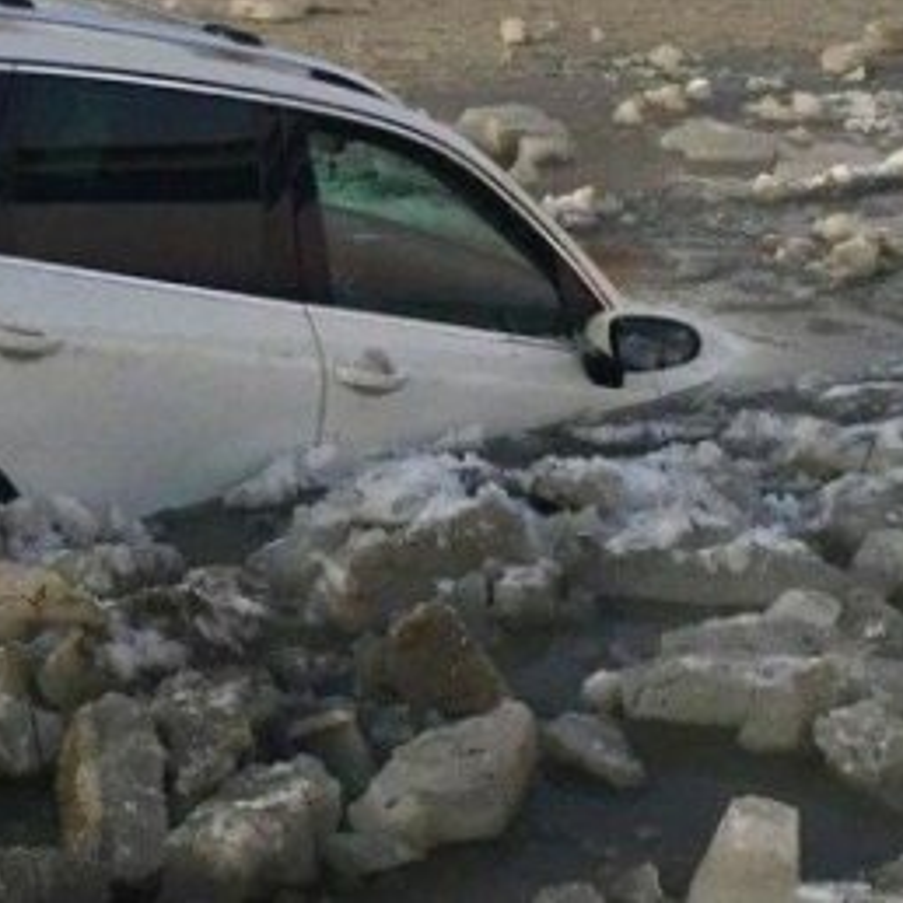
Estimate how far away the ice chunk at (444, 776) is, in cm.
475.4
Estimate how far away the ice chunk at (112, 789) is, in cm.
457.4
